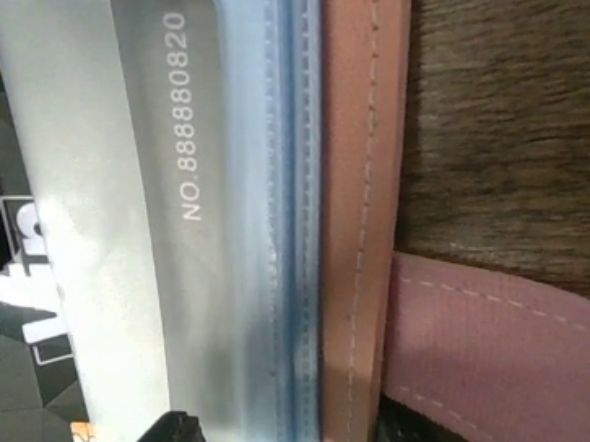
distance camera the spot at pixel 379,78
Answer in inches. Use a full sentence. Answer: Relative to the camera, the spot at pixel 379,78 sits at a depth of 2.8 in.
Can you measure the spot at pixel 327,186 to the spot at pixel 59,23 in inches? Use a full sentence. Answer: Measured in 3D, the distance from the spot at pixel 327,186 to the spot at pixel 59,23 is 1.5 in.
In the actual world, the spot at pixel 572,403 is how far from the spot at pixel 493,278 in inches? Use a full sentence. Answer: The spot at pixel 572,403 and the spot at pixel 493,278 sit about 0.6 in from each other.
